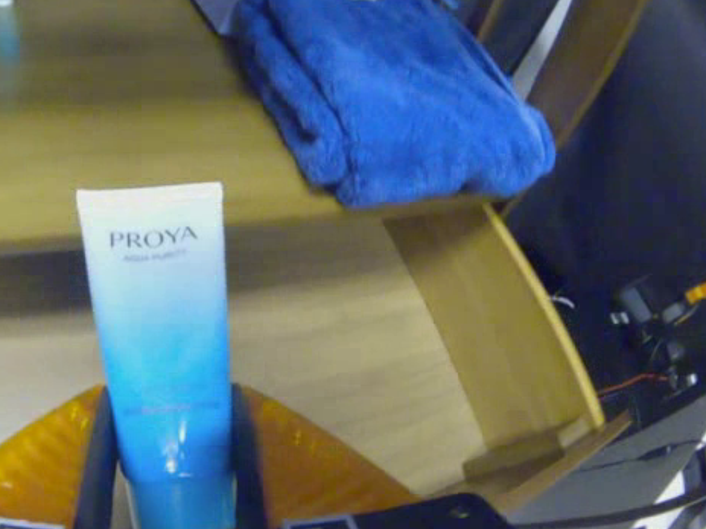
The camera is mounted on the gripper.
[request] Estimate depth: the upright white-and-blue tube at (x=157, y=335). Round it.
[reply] 11 cm.
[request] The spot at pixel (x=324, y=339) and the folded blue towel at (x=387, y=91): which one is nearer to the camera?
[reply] The folded blue towel at (x=387, y=91).
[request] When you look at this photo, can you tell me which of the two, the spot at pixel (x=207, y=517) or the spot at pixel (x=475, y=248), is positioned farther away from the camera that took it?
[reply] The spot at pixel (x=475, y=248).
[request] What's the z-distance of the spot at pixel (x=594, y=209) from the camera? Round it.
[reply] 100 cm.
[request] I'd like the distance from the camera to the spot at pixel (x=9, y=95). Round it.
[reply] 21 cm.
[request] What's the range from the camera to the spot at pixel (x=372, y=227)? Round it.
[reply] 42 cm.
